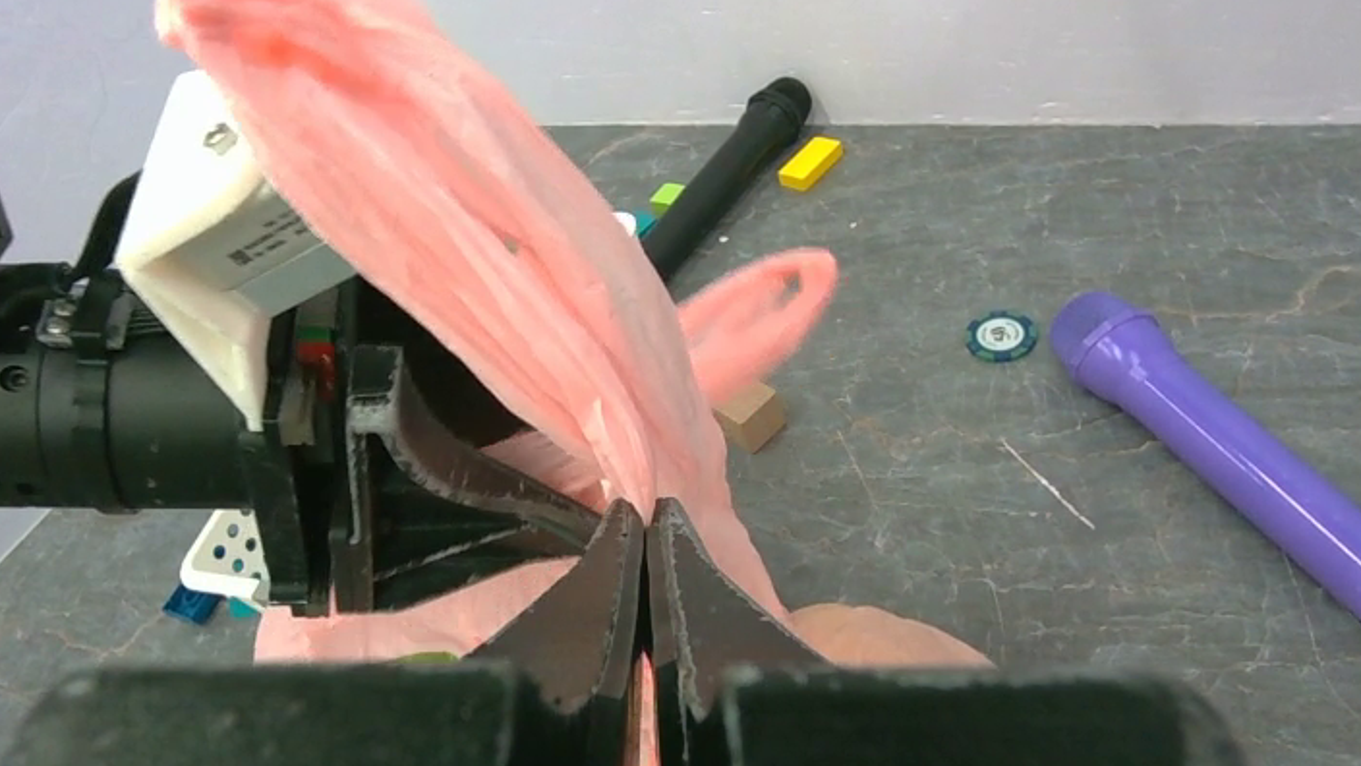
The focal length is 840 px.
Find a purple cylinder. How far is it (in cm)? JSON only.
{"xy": [1112, 343], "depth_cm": 41.7}
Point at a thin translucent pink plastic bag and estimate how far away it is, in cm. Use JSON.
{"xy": [422, 175], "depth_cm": 12.6}
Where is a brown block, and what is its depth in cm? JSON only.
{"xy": [752, 414], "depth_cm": 47.9}
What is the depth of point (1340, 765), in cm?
31.4
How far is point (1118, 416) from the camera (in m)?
0.44
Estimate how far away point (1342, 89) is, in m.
0.51
